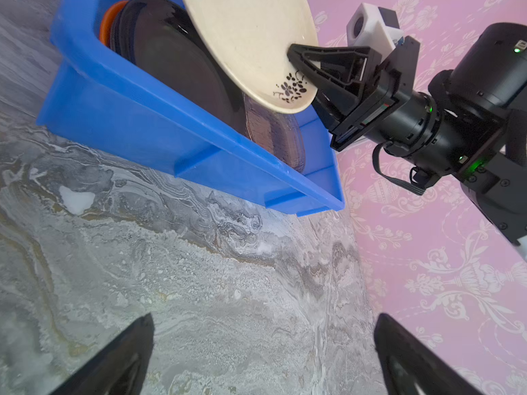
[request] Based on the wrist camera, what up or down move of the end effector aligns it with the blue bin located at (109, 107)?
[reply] Up by 7.1 centimetres
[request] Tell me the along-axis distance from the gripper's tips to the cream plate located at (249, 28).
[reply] About 18.3 centimetres
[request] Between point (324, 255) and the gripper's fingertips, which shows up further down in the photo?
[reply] The gripper's fingertips
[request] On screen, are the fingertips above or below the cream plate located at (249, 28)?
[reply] Below
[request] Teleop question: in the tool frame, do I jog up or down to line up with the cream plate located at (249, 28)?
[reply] Up
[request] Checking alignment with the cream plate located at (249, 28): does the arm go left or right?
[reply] Left
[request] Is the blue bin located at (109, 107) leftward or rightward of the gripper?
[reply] Left
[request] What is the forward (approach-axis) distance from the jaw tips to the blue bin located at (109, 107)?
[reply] About 8.2 centimetres
